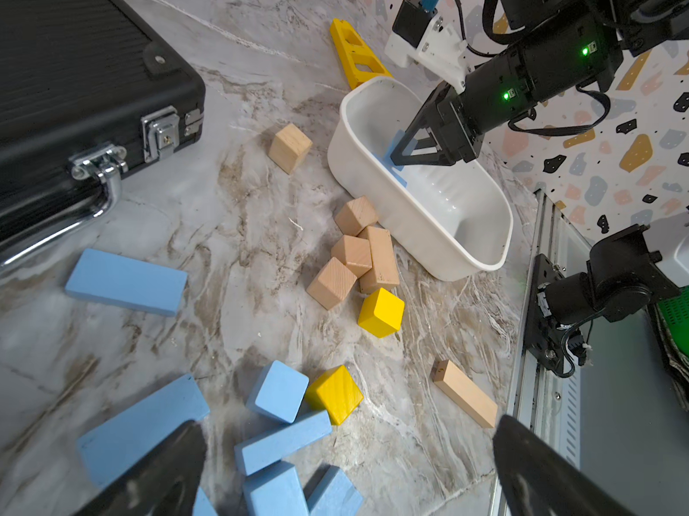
Work out how the tool tip must move in its own frame to touch the ribbed black case near (53,82).
(A) 6.8 inches left, 4.0 inches down and 5.3 inches forward
(B) 6.8 inches right, 4.0 inches up and 5.3 inches forward
(C) 6.8 inches right, 4.0 inches down and 5.3 inches forward
(D) 6.8 inches left, 4.0 inches up and 5.3 inches forward
D
